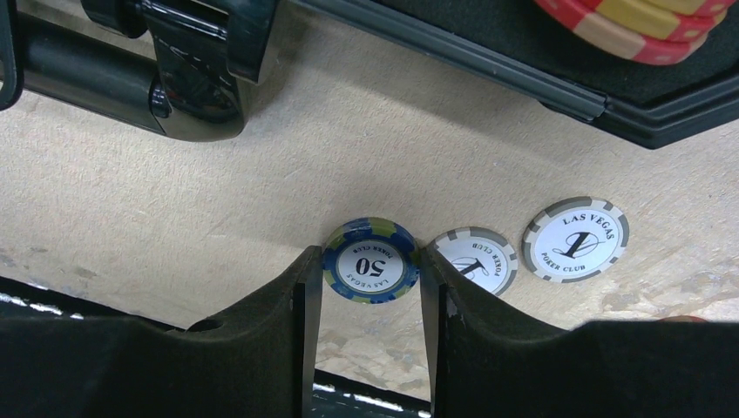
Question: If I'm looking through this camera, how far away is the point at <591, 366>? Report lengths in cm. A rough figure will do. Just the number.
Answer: 3

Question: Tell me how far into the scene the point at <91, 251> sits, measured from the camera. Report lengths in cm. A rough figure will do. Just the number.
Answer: 16

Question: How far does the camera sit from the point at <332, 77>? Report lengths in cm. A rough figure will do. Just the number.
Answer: 12

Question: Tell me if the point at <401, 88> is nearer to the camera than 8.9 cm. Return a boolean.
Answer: False

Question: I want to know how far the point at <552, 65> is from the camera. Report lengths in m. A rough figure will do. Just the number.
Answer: 0.07

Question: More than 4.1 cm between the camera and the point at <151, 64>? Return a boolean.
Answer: True

